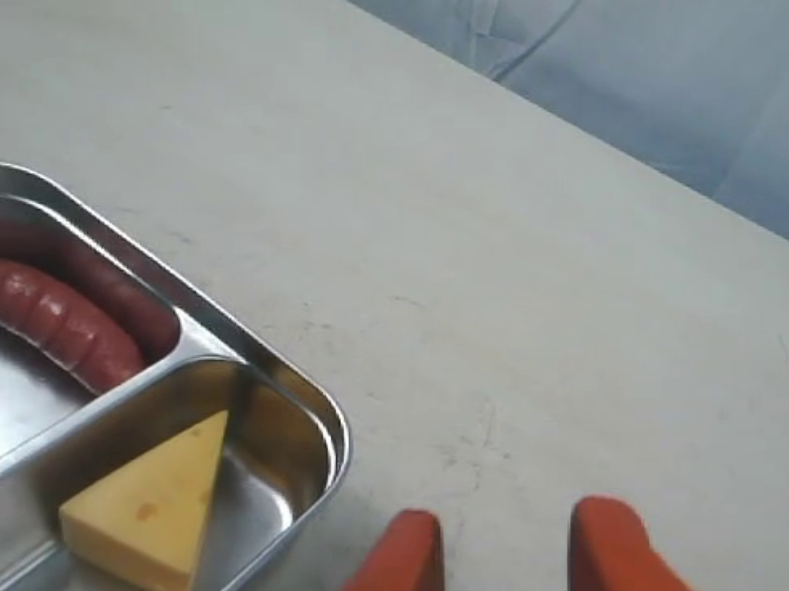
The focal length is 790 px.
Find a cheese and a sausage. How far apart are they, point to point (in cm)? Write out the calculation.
Cheese: pixel (137, 522), depth ≈ 27.9 cm
Sausage: pixel (40, 309), depth ≈ 33.2 cm
Gap across the image ≈ 10.1 cm
Depth gap = 33.2 - 27.9 = 5.3 cm
Distance = √(gap across the image² + depth gap²) = √(10.1² + 5.3²) = 11.4 cm
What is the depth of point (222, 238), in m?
0.43
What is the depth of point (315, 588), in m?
0.32
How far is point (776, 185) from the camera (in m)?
0.66
